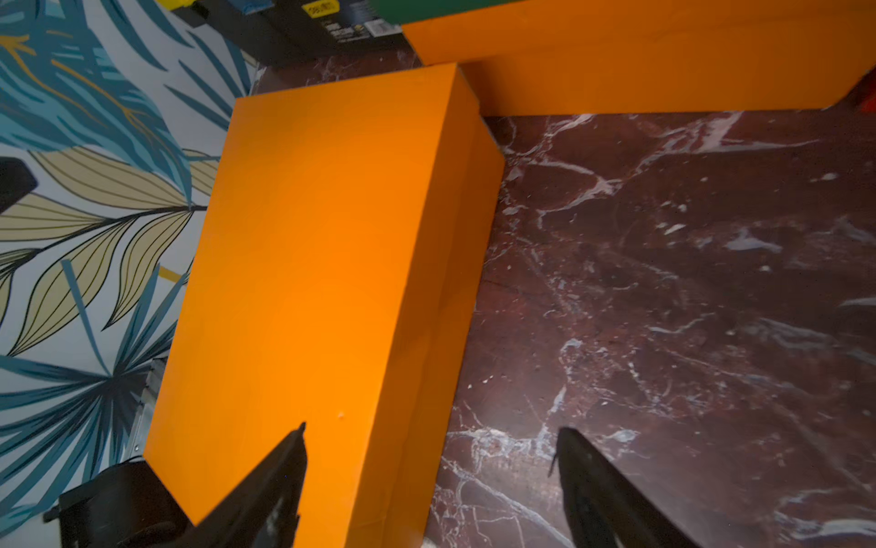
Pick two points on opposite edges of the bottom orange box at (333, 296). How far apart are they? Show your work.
True size ~ 26.7 cm
Edges: (193, 266), (468, 326)
Size in the image = sqrt((468 - 193)**2 + (326 - 266)**2) = 281 px
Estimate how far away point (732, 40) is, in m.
0.160
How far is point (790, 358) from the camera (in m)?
0.180
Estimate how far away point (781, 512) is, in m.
0.174
